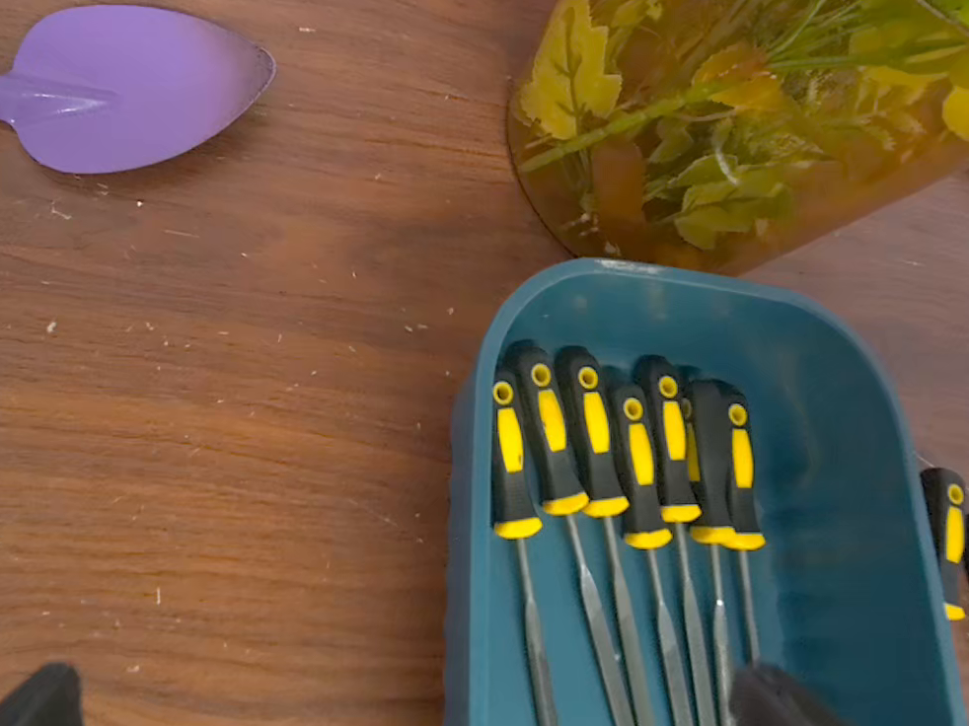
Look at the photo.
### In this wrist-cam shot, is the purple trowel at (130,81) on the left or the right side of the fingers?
Left, judging by the image.

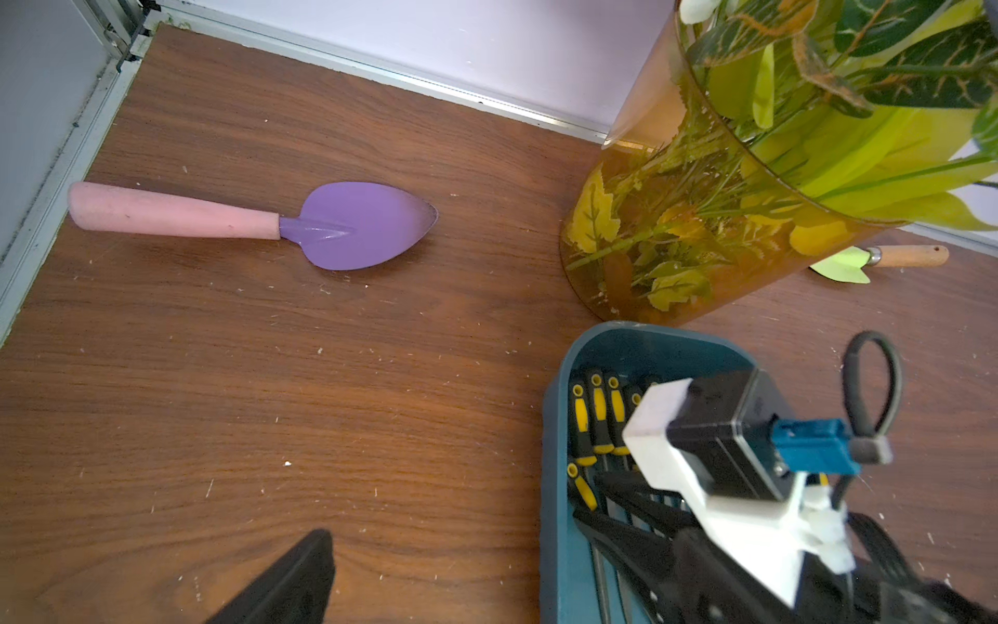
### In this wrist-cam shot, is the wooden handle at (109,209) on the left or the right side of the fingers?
Left, judging by the image.

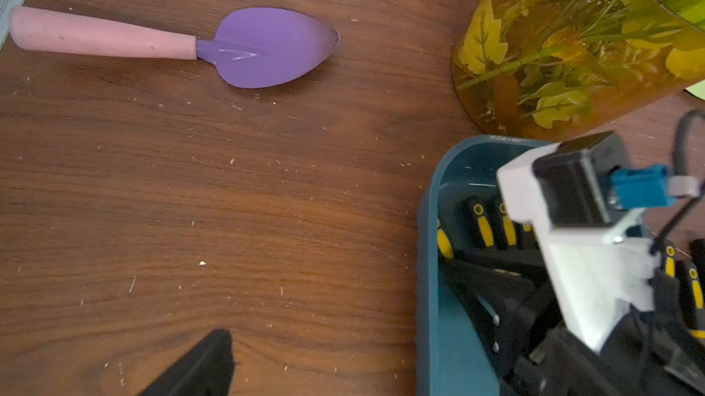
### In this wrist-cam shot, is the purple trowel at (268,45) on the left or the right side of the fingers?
Left, judging by the image.

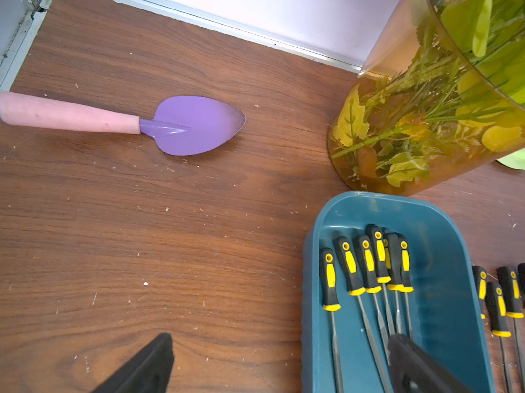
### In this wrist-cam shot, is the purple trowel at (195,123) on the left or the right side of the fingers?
Left, judging by the image.

